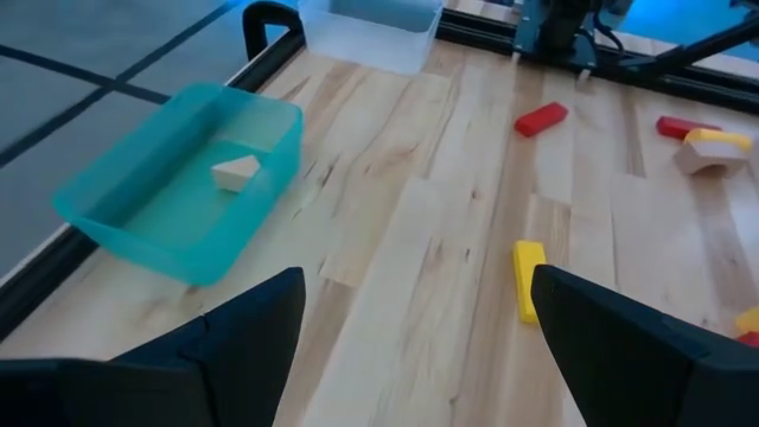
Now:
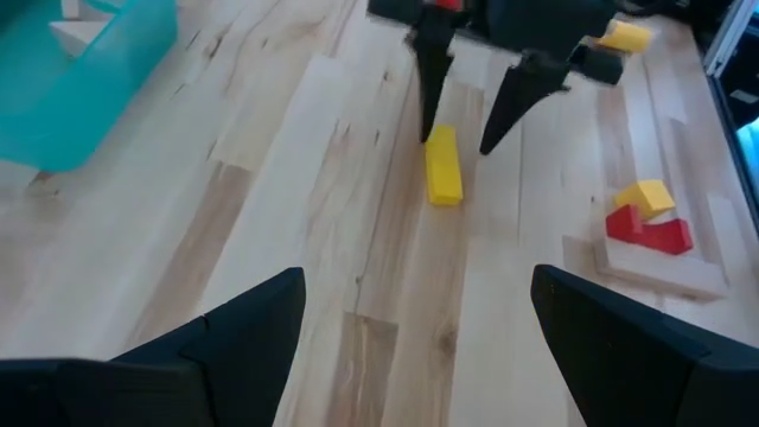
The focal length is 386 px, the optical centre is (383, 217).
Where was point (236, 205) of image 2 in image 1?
[341, 320]
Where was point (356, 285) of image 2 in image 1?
[450, 406]
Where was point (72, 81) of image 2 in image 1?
[227, 219]
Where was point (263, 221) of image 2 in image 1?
[364, 336]
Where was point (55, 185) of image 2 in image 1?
[199, 298]
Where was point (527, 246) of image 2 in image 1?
hidden
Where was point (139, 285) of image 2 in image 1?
hidden
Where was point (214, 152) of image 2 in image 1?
[323, 269]
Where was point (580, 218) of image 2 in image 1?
hidden
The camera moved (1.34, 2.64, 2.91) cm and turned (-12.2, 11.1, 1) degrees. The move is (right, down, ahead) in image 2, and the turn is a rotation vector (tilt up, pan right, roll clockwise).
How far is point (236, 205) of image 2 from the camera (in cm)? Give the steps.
Match in image 1: (341, 320)
Lens distortion: small
Corrected for the turn = (341, 320) rotated by (12.2, -11.1, -1) degrees = (266, 239)
Shift in y = 239 - 205 = 34 px
Pixels from centre = 239 - 217 = 22 px
Depth = (focal length * move down - pixels from centre * move ahead) / shift = (386 * 2.64 - 22 * 2.91) / 34 = (1019.04 - 64.02) / 34 = 955.02 / 34 = 28.1 cm
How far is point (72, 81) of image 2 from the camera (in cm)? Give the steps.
Match in image 1: (227, 219)
Lens distortion: small
Corrected for the turn = (227, 219) rotated by (12.2, -11.1, -1) degrees = (125, 135)
Shift in y = 135 - 81 = 54 px
Pixels from centre = 135 - 217 = -82 px
Depth = (focal length * move down - pixels from centre * move ahead) / shift = (386 * 2.64 - (-82) * 2.91) / 54 = (1019.04 - (-238.62)) / 54 = 1257.66 / 54 = 23.3 cm
